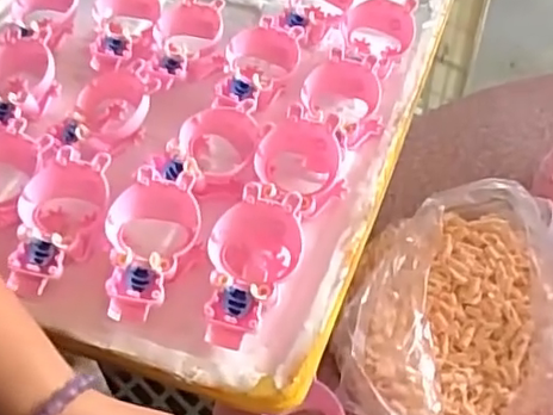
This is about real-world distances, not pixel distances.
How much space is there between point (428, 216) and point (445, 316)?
0.08 meters

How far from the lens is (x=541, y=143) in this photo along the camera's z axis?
72.0 centimetres

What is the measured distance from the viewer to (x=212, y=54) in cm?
57.7

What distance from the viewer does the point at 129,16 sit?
2.016 ft

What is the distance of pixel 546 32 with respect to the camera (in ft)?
6.00

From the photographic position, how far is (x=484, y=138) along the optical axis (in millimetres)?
711

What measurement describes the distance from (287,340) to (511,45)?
1.70m

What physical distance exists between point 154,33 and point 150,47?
1.3cm

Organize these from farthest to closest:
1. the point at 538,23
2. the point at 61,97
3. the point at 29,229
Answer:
the point at 538,23
the point at 61,97
the point at 29,229

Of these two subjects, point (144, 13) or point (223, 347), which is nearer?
point (223, 347)

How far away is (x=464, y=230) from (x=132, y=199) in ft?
0.97

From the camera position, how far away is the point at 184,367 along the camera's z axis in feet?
1.36

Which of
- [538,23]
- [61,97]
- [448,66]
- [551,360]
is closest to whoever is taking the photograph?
[551,360]

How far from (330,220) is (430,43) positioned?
216 mm

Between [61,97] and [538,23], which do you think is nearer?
[61,97]

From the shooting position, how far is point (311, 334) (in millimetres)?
421

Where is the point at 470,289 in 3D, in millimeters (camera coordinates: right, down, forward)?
(159, 66, 555)

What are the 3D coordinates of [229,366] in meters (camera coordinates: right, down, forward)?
(-0.028, 0.094, 0.411)

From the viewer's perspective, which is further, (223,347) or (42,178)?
(42,178)

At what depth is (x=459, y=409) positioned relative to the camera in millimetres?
516

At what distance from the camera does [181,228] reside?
1.562 ft

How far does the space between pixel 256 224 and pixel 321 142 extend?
80 millimetres

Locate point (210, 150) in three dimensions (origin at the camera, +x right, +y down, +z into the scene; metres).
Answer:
(-0.051, -0.045, 0.524)
